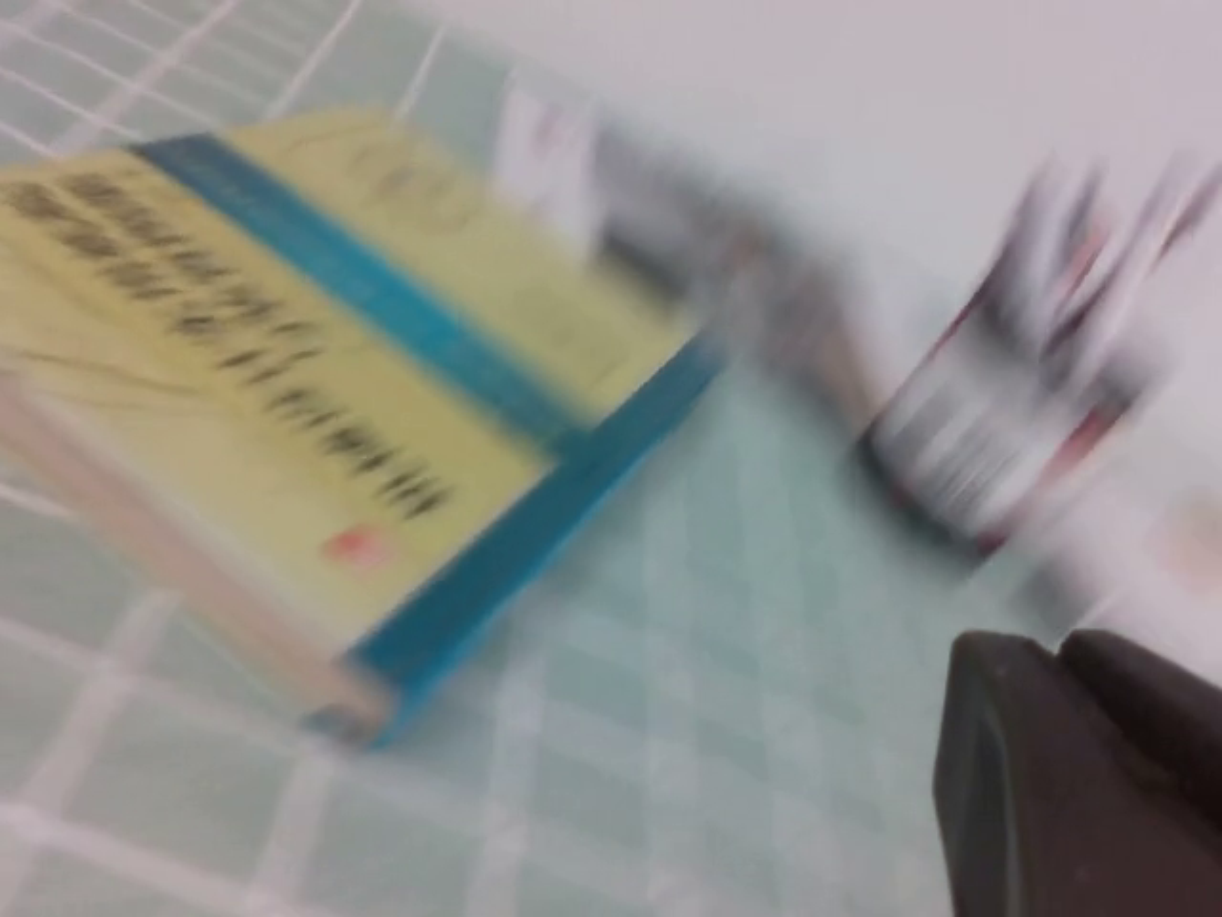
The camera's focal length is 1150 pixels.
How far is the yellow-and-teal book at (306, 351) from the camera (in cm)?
36.8
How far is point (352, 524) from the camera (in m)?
0.302
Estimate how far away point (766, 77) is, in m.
0.705
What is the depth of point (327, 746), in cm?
26.1
